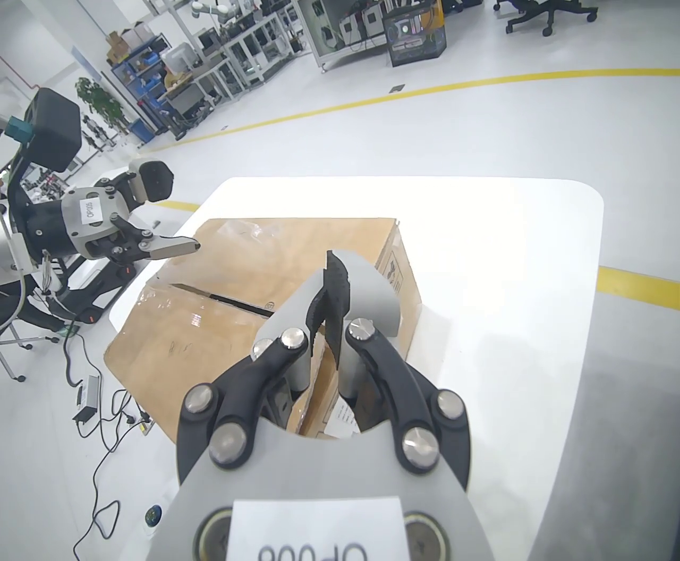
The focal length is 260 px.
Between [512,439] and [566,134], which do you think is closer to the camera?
[512,439]

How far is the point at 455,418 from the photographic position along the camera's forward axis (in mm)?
65

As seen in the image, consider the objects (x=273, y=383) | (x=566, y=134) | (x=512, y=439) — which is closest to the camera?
(x=273, y=383)

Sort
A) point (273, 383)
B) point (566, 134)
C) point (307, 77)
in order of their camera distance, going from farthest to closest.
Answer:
point (307, 77)
point (566, 134)
point (273, 383)

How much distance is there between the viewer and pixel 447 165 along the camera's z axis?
4.435 ft

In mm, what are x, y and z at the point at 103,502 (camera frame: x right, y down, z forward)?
(-1010, 1045, 1031)

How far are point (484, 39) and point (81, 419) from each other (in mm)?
4032

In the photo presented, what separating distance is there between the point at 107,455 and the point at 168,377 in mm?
1555

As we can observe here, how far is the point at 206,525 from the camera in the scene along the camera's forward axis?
45mm

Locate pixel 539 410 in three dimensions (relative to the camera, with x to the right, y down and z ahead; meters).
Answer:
(0.205, 0.135, 0.228)

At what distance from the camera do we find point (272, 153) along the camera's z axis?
237.4 cm

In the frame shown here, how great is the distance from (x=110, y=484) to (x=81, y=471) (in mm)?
292

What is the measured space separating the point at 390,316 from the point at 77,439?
2.087 m

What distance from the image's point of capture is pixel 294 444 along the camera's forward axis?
0.058m

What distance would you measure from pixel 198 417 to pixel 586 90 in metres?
2.151

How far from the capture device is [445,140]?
147.0 cm

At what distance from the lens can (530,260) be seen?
31.1 centimetres

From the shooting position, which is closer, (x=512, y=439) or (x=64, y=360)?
(x=512, y=439)

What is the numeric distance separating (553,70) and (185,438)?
2.398 metres

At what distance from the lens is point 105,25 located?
3798mm

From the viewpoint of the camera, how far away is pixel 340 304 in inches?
4.04

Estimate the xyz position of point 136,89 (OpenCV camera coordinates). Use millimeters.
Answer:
(-3461, -3312, 4344)

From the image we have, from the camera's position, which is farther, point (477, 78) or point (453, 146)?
point (477, 78)
